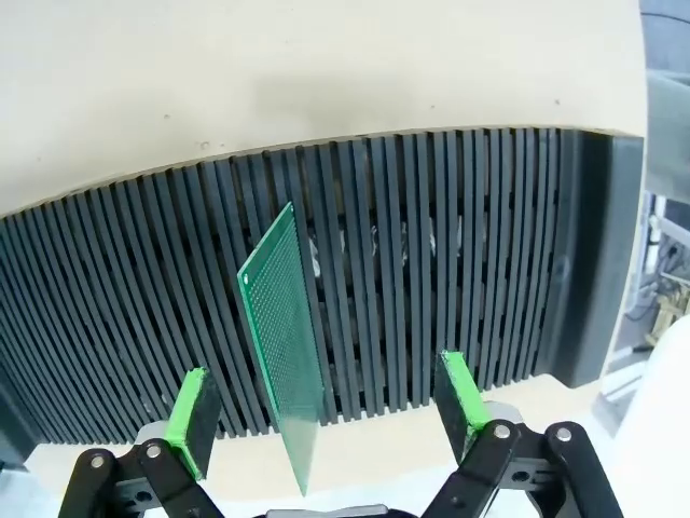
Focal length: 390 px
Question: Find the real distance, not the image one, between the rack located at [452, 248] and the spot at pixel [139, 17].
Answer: 210 millimeters

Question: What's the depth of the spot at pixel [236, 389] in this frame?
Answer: 227 millimeters

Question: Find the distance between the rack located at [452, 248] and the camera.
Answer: 206 millimeters

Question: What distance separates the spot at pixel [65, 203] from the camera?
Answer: 167 millimeters

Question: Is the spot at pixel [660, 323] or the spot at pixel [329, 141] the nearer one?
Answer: The spot at pixel [329, 141]

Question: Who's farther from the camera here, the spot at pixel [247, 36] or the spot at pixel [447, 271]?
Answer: The spot at pixel [447, 271]

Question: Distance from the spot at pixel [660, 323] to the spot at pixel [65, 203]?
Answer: 2173 millimeters

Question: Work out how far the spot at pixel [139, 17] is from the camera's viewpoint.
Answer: 152 millimeters

